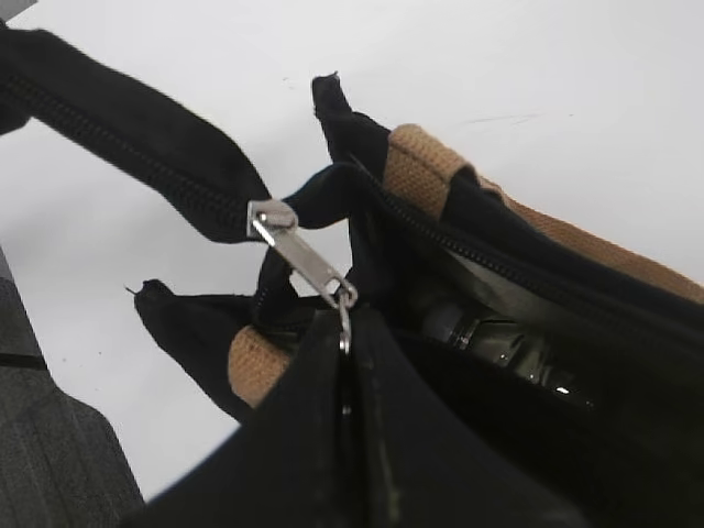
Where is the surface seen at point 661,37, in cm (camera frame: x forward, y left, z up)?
(39.5, -22.3, 14.9)

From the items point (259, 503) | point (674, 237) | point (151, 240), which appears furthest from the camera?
point (151, 240)

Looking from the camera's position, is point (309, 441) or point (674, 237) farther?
point (674, 237)

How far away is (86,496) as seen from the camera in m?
0.971

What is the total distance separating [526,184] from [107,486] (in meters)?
0.942

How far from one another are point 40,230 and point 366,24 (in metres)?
0.318

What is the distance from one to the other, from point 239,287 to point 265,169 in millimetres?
98

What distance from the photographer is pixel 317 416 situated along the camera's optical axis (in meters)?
0.078

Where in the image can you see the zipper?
(166, 176)

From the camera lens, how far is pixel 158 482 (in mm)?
344

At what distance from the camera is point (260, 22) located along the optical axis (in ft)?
1.584

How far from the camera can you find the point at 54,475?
0.997 meters

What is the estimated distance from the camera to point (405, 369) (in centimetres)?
9.3

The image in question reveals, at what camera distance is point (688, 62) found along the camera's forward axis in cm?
38.3

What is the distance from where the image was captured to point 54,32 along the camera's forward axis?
1.763 feet

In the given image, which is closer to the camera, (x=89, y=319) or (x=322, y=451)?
(x=322, y=451)

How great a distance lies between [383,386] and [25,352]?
125.7 cm

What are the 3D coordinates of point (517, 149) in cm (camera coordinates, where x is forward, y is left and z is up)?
(38.5, -11.6, 6.7)
